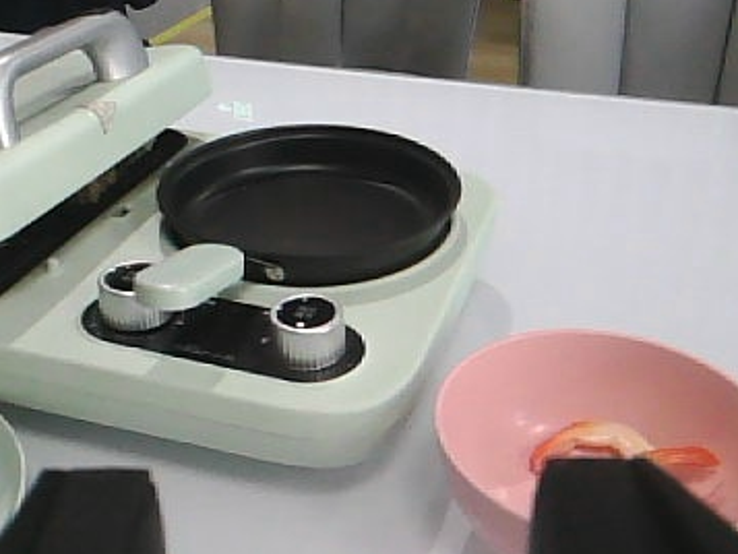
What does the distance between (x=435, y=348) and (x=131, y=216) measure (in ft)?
0.636

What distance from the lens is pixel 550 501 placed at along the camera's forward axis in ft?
0.336

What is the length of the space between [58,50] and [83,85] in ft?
0.137

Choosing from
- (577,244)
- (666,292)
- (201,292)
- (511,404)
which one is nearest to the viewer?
(201,292)

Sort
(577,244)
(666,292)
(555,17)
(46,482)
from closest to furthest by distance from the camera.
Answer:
1. (46,482)
2. (666,292)
3. (577,244)
4. (555,17)

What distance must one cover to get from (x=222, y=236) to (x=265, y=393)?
0.128 m

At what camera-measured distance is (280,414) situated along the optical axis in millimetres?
414

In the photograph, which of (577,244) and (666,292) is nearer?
(666,292)

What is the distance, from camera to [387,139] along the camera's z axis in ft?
1.984

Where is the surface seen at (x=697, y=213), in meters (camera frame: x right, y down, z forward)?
(0.222, -0.043, 0.702)

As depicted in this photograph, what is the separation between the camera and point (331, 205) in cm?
57.6

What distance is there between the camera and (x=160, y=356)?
0.437 meters

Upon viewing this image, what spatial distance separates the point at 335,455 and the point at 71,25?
0.261 meters

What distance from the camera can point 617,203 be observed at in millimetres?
713

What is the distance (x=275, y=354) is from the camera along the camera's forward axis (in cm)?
43.8

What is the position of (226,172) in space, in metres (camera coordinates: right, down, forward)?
(-0.083, -0.061, 0.589)

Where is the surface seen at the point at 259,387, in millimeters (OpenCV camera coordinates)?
(-46, 46, 421)

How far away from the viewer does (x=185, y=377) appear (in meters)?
0.427

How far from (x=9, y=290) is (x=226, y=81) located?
18.74 inches

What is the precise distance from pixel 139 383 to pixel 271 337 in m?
0.060

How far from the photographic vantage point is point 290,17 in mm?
1808

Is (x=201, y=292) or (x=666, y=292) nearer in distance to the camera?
(x=201, y=292)
